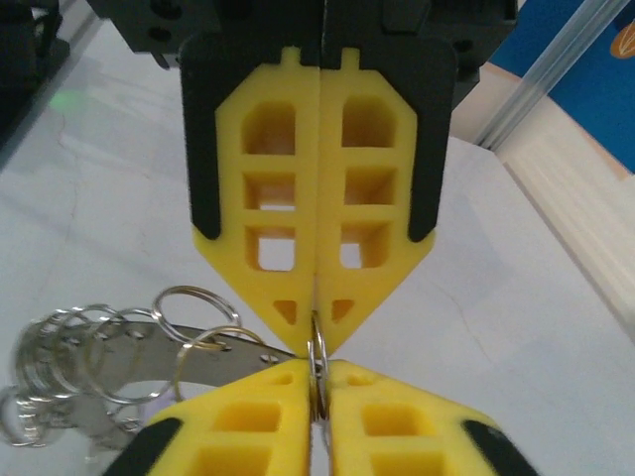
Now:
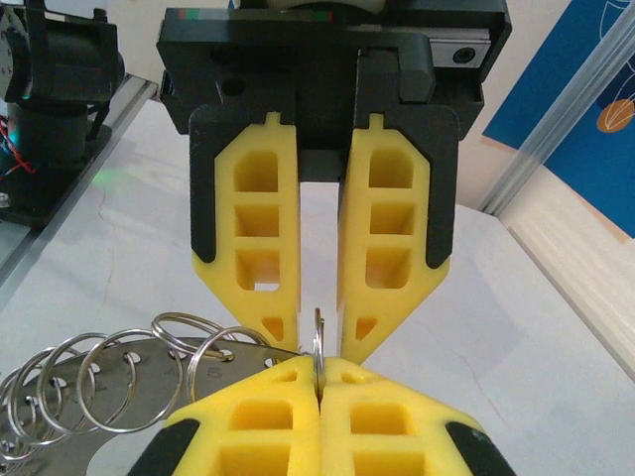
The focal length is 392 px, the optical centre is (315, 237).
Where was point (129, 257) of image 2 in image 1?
[95, 190]
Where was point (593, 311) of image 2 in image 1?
[583, 249]
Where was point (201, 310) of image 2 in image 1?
[176, 247]
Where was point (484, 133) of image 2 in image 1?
[491, 60]
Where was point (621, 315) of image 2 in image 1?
[610, 253]
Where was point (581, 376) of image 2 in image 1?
[566, 312]
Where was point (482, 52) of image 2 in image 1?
moved
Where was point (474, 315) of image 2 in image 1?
[464, 253]
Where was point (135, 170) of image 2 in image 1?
[100, 93]
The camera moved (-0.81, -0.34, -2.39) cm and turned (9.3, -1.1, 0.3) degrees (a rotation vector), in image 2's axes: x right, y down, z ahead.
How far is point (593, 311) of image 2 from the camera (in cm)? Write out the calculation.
Match in image 1: (583, 249)
Lens distortion: small
Corrected for the turn = (583, 249) rotated by (-9.3, 1.1, -0.3) degrees = (599, 313)
Parallax in x = 599 - 593 = 6 px, too small to triangulate
Estimated depth ≈ 61.9 cm
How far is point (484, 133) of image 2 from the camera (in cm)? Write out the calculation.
Match in image 1: (491, 60)
Lens distortion: small
Corrected for the turn = (491, 60) rotated by (-9.3, 1.1, -0.3) degrees = (489, 130)
Parallax in x = 489 - 484 = 5 px, too small to triangulate
Estimated depth ≈ 77.1 cm
